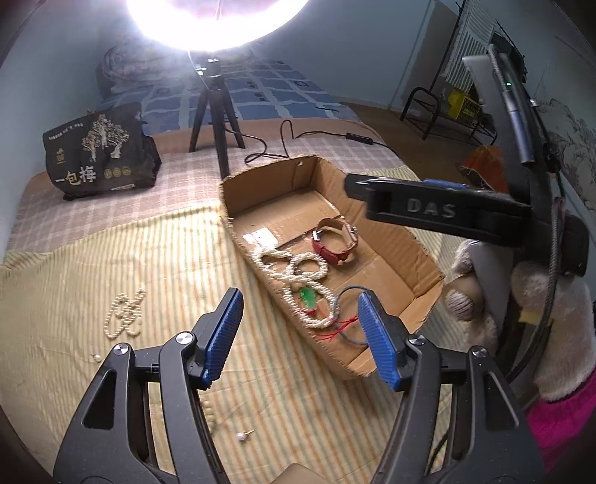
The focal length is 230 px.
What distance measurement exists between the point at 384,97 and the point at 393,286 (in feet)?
6.949

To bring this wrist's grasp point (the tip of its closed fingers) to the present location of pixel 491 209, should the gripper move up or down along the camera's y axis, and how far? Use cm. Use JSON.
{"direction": "up", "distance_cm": 4.5}

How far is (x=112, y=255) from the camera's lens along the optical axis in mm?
234

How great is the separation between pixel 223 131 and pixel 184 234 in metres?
0.172

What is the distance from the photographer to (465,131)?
213.3 cm

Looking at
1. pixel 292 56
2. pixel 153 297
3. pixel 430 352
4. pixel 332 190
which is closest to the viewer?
pixel 430 352

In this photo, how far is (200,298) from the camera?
235 millimetres

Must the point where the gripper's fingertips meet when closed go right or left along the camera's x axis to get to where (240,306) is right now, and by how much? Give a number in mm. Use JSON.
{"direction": "left", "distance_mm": 31}

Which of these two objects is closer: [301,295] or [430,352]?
[430,352]

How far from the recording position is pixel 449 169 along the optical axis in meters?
1.353

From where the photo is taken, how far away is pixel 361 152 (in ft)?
1.618

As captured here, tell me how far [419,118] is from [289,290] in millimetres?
2435

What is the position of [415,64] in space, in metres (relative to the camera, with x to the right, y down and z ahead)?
(1.082, -1.569, 1.479)

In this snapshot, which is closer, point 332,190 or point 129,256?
point 129,256

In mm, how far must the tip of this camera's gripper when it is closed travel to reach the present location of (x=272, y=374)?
129

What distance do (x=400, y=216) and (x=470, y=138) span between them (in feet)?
10.595

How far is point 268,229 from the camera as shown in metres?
0.301

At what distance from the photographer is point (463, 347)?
0.236m

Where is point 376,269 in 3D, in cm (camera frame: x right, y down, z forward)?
(10.2, 4.6, 29.0)

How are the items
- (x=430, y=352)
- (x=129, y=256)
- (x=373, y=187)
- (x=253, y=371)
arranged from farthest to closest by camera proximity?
(x=129, y=256) > (x=253, y=371) > (x=373, y=187) > (x=430, y=352)

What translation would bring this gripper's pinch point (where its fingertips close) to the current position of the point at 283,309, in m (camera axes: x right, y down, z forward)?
(-0.015, 0.039, 0.088)

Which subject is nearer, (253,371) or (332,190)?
(253,371)

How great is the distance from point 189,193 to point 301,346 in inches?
10.72

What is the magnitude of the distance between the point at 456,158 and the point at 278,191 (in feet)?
6.269

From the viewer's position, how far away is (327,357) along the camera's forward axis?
17.9cm

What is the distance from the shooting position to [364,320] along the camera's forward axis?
10.4 centimetres

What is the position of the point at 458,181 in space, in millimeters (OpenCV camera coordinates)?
(1111, -373, 1284)
